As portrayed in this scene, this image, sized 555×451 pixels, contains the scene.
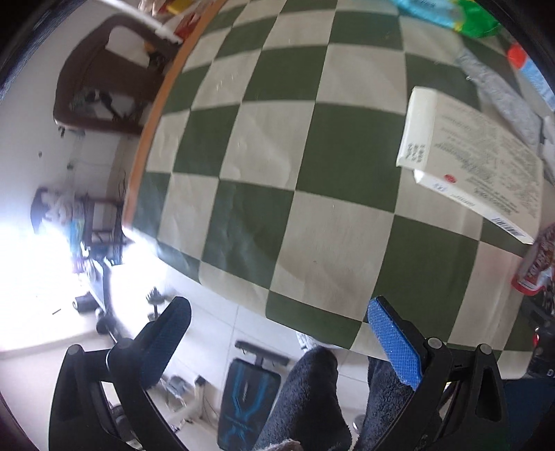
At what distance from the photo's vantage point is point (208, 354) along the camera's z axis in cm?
110.1

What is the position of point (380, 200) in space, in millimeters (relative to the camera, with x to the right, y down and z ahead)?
(57, -20, 108)

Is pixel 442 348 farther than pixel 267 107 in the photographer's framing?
No

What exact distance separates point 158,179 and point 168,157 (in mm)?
24

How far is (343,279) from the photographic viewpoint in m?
0.115

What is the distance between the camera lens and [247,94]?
14.3 cm

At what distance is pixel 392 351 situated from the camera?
0.245 feet

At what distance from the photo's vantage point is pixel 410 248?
0.334 feet

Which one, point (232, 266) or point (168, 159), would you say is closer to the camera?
point (232, 266)

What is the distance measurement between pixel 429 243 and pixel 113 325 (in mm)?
2727

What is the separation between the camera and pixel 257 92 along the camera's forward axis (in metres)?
0.139

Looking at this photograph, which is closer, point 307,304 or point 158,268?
point 307,304

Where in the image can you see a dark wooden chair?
(104, 75)

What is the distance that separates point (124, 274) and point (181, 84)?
187.8cm

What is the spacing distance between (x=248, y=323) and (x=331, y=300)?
97.4 centimetres

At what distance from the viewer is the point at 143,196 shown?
0.188 m

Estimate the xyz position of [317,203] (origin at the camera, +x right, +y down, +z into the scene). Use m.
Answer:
(0.023, -0.019, 0.122)

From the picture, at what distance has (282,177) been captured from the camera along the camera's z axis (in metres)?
0.130
